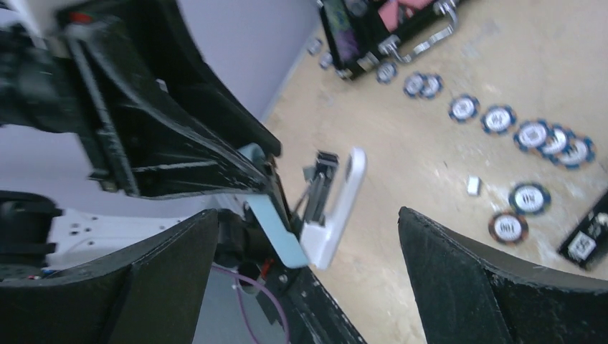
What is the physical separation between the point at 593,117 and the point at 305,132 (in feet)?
1.41

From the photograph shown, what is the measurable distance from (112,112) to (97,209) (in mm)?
647

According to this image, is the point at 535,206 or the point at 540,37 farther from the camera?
the point at 540,37

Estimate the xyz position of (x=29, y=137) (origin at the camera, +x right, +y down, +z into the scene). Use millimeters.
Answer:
(-499, -68, 548)

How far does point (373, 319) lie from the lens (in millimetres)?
438

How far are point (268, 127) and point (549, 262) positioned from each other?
557 mm

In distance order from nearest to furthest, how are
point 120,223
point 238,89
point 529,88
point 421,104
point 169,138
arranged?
point 169,138, point 529,88, point 120,223, point 421,104, point 238,89

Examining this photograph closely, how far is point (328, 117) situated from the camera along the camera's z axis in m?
0.59

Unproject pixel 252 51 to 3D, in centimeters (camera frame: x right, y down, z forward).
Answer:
(-12.6, -27.4, 67.9)

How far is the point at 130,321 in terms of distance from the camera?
7.6 cm

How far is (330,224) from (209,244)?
10.3 centimetres

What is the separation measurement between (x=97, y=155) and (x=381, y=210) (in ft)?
1.26

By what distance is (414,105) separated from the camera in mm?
476

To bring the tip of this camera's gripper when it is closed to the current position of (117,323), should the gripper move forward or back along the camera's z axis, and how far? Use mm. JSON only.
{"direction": "back", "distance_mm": 77}

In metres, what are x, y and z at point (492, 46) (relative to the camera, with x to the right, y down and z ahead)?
(0.249, -0.176, 0.418)

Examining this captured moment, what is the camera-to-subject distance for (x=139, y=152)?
0.18 m

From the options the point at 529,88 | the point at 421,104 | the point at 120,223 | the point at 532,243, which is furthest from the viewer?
the point at 421,104

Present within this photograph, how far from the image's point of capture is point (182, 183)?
0.645ft

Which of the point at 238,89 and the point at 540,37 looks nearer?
the point at 540,37

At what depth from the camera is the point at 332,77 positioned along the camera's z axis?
2.010 ft

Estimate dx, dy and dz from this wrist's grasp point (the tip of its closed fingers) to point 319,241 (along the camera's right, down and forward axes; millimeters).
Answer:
(9, 21, 77)

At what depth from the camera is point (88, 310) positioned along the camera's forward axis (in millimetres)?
62

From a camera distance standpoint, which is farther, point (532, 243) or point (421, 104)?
point (421, 104)

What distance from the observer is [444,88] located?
17.72 inches

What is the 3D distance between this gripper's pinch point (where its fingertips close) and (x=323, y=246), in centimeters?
8.3

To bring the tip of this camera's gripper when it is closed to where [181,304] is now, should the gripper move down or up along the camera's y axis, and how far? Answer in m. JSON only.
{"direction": "down", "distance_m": 0.018}

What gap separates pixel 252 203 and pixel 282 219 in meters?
0.02
